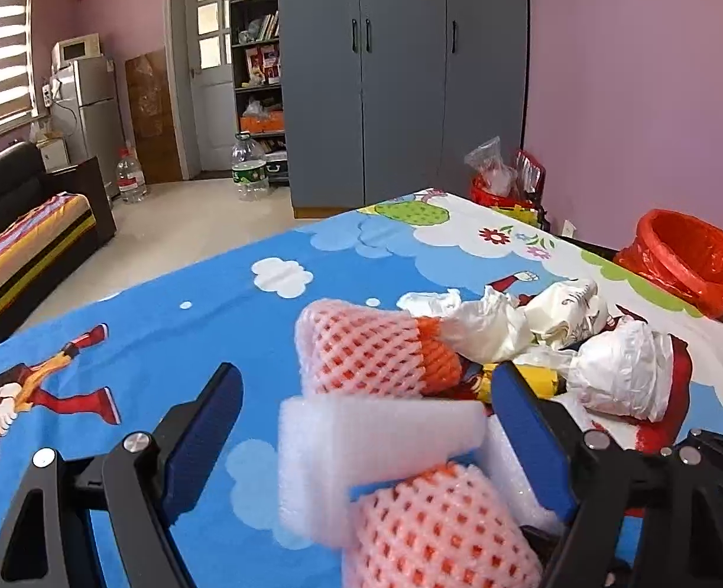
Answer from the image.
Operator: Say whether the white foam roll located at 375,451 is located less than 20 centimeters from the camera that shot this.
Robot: Yes
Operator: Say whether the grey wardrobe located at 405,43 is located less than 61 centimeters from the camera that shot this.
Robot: No
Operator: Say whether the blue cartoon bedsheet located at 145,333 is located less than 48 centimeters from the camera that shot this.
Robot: Yes
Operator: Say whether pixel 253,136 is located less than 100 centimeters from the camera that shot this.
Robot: No
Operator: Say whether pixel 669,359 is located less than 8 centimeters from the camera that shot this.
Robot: No
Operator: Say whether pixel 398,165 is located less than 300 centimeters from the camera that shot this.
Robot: Yes
